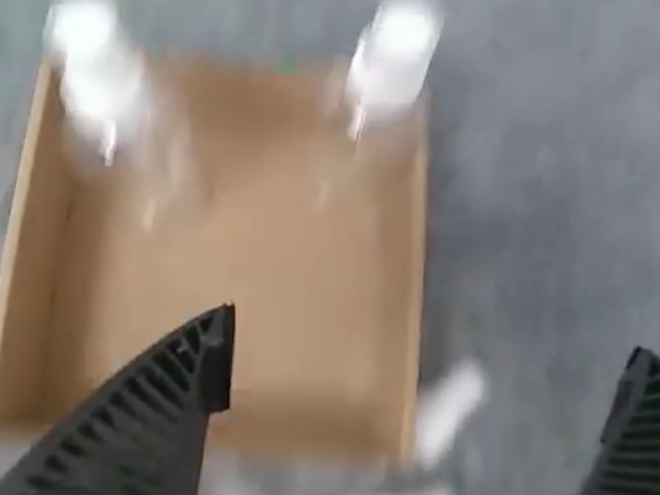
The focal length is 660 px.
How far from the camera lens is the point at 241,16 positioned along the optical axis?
34.6cm

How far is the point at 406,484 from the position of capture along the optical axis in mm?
285

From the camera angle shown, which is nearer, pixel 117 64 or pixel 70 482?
pixel 70 482

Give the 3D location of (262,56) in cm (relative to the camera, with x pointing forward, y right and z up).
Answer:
(34.0, -3.6, 10.0)

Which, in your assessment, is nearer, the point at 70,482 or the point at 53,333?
the point at 70,482

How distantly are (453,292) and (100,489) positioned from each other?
0.24 meters

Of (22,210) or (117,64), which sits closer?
(117,64)

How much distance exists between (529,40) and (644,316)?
156 millimetres

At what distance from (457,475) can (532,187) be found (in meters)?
0.14

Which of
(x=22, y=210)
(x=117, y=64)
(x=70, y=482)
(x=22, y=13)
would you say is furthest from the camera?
(x=22, y=13)

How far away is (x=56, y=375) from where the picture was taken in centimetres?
28.2

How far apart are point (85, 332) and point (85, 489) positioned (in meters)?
0.22

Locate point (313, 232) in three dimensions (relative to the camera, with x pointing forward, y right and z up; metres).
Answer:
(0.312, -0.008, 0.007)

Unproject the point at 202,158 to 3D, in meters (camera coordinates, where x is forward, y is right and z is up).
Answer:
(0.315, -0.062, 0.043)

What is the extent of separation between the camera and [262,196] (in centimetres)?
31.5

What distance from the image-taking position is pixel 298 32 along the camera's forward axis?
34.7 centimetres

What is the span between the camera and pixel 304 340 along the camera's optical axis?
0.30 metres

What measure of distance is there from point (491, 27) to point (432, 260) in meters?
0.14

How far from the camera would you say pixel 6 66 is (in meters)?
0.32

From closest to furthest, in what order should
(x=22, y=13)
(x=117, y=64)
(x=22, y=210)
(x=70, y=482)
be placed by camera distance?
(x=70, y=482), (x=117, y=64), (x=22, y=210), (x=22, y=13)

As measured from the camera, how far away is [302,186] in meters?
0.32

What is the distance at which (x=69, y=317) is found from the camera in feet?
0.95
